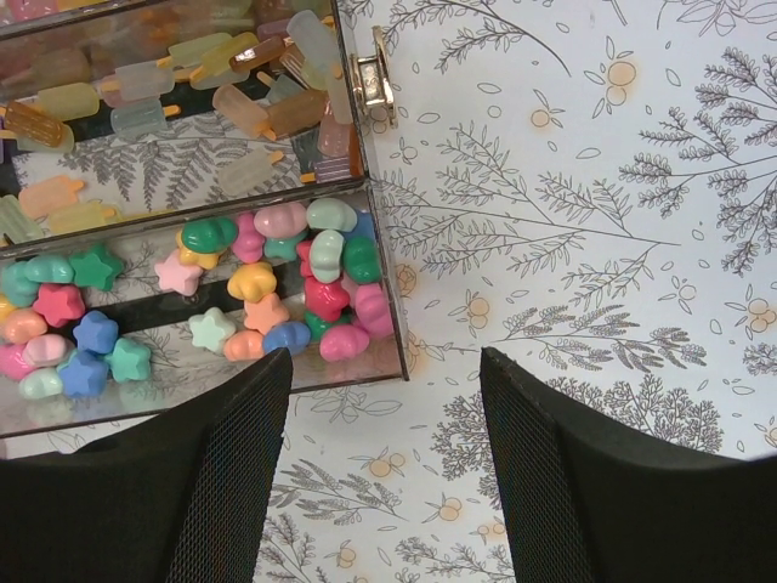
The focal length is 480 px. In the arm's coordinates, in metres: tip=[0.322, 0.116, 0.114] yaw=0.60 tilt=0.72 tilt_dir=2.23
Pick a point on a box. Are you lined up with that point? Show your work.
Box: at (183, 182)
Spot straight below the gripper: (394, 316)
Error right in the picture ≈ -0.110 m
Error up in the picture ≈ 0.062 m
Picture right, in the arm's axes = (cos(yaw), sin(yaw)) = (cos(0.60), sin(0.60)) = (0.825, 0.565)
Picture up, in the arm's axes = (-sin(yaw), cos(yaw)) = (-0.565, 0.825)
Move = error right * picture right + error up * picture up = -0.110 * (0.825, 0.565) + 0.062 * (-0.565, 0.825) = (-0.126, -0.011) m
Target = tip + move = (0.322, 0.116) + (-0.126, -0.011) = (0.196, 0.105) m
Distance to move = sqrt((-0.126)^2 + (-0.011)^2) = 0.126 m
Lined up (within 0.02 m)? 0.126 >= 0.02, so no
